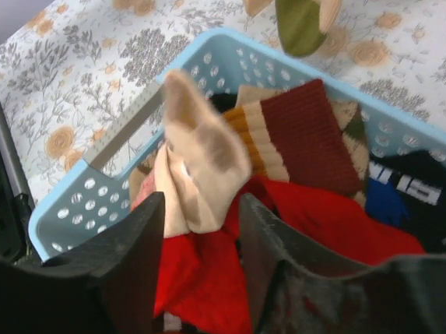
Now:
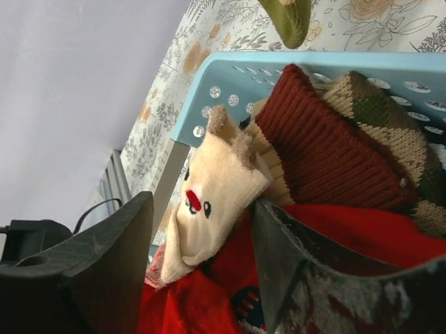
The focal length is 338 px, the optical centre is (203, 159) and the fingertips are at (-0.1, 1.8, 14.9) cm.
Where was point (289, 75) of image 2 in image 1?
[317, 86]
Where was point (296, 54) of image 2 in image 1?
[307, 67]
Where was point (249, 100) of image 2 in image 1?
[223, 75]
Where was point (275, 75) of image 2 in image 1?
[275, 74]
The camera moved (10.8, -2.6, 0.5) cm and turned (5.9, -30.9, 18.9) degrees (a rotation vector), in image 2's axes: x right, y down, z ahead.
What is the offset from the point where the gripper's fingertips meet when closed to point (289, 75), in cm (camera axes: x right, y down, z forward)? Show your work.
Same point in image 1: (317, 86)
Lens distortion: small
Without the rotation = (317, 86) rotated by (-5.9, 30.9, -18.9) degrees = (542, 17)
Parallax in x = 542 - 289 = 253 px
Pixels from centre = 542 - 203 = 339 px
Depth = (focal length * move right - pixels from centre * move ahead) / parallax = (338 * 10.8 - 339 * 0.5) / 253 = (3650.4 - 169.5) / 253 = 3480.9 / 253 = 13.8 cm
Right of the camera = (x - centre x) * depth / focal length = (289 - 203) * 13.8 / 338 = 3.5 cm
Down from the camera = (y - centre y) * depth / focal length = (75 - 159) * 13.8 / 338 = -3.4 cm
Offset = (right, down, depth) - fingertips = (3.5, -3.4, 13.8) - (-0.1, 1.8, 14.9) = (3.6, -5.2, -1.1) cm
If I closed now, would that point be between the fingertips? no
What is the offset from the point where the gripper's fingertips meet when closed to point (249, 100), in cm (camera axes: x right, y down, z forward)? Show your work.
Same point in image 1: (223, 75)
Lens distortion: small
Without the rotation = (223, 75) rotated by (-5.9, 30.9, -18.9) degrees = (396, 64)
Parallax in x = 396 - 249 = 147 px
Pixels from centre = 396 - 203 = 193 px
Depth = (focal length * move right - pixels from centre * move ahead) / parallax = (338 * 10.8 - 193 * 0.5) / 147 = (3650.4 - 96.5) / 147 = 3553.9 / 147 = 24.2 cm
Right of the camera = (x - centre x) * depth / focal length = (249 - 203) * 24.2 / 338 = 3.3 cm
Down from the camera = (y - centre y) * depth / focal length = (100 - 159) * 24.2 / 338 = -4.2 cm
Offset = (right, down, depth) - fingertips = (3.3, -4.2, 24.2) - (-0.1, 1.8, 14.9) = (3.4, -6.0, 9.3) cm
If I closed now, would that point be between the fingertips? no
